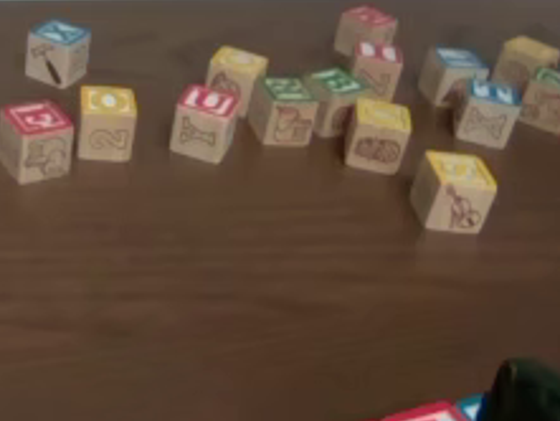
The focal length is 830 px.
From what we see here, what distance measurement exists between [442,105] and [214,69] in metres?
0.161

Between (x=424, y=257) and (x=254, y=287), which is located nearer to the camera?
(x=254, y=287)

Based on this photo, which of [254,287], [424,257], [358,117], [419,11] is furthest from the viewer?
[419,11]

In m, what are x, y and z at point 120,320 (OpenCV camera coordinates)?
(-0.068, 0.047, 0.350)

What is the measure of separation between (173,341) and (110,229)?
0.075m

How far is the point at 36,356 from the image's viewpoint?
12.64 inches

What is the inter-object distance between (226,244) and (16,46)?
23.0cm

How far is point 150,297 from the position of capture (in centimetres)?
36.5

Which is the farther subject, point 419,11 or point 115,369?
point 419,11

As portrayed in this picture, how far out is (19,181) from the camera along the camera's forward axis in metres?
0.406

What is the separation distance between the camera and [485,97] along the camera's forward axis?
534mm

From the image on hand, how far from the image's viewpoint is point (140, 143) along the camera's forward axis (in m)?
0.465

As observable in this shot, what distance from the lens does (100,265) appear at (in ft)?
1.230

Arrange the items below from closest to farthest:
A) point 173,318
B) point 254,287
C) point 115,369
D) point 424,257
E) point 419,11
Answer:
point 115,369, point 173,318, point 254,287, point 424,257, point 419,11

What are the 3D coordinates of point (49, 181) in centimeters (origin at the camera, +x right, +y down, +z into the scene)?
(-11.9, -1.4, 41.5)

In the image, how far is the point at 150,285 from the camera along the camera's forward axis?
373 millimetres

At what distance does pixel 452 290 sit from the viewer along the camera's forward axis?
0.425 m

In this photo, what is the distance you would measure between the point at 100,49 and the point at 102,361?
285mm

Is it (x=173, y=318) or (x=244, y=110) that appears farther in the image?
(x=244, y=110)

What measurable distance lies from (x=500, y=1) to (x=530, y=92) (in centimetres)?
24.3

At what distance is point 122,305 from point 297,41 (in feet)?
1.072

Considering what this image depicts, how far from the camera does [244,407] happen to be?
33.1 cm

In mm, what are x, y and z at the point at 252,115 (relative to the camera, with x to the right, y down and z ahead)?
(-18, -57, 500)
